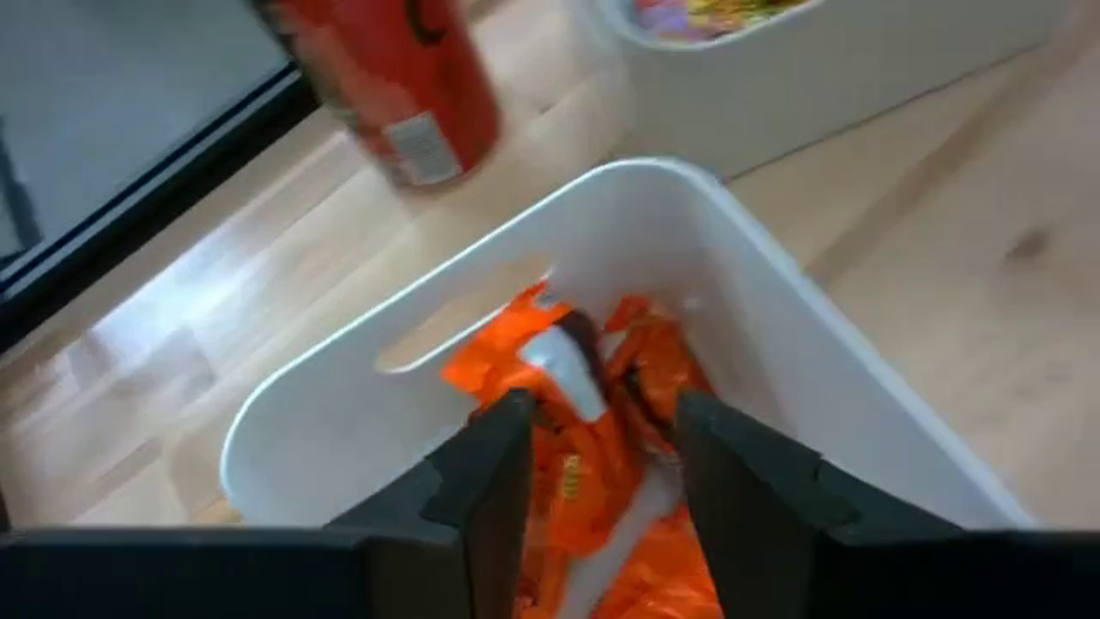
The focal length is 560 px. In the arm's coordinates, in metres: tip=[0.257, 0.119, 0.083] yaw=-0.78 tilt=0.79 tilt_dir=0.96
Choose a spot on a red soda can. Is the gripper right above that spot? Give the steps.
Red soda can: at (392, 78)
Going straight down, the gripper lands at: (622, 459)
Offset right in the picture: about -0.070 m
Offset up in the picture: about 0.123 m
Picture right, in the arm's axes = (cos(yaw), sin(yaw)) = (cos(-0.78), sin(-0.78)) = (0.711, -0.703)
Picture up, in the arm's axes = (-sin(yaw), cos(yaw)) = (0.703, 0.711)
Move = offset right * picture right + offset up * picture up = -0.070 * (0.711, -0.703) + 0.123 * (0.703, 0.711) = (0.037, 0.137) m
Goal = tip + move = (0.257, 0.119) + (0.037, 0.137) = (0.294, 0.256) m
Distance to move = sqrt(0.037^2 + 0.137^2) = 0.142 m
Lined up (within 0.02 m)? 0.142 >= 0.02, so no
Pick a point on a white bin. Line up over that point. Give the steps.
White bin: at (808, 372)
Going straight down, the gripper lands at: (622, 459)
Offset right in the picture: about 0.049 m
Offset up in the picture: about 0.016 m
Picture right, in the arm's axes = (cos(yaw), sin(yaw)) = (cos(-0.78), sin(-0.78)) = (0.711, -0.703)
Picture up, in the arm's axes = (-sin(yaw), cos(yaw)) = (0.703, 0.711)
Move = offset right * picture right + offset up * picture up = 0.049 * (0.711, -0.703) + 0.016 * (0.703, 0.711) = (0.046, -0.023) m
Goal = tip + move = (0.257, 0.119) + (0.046, -0.023) = (0.303, 0.096) m
Distance to move = sqrt(0.046^2 + (-0.023)^2) = 0.051 m
Lined up to begin with (within 0.02 m)? 0.051 >= 0.02, so no
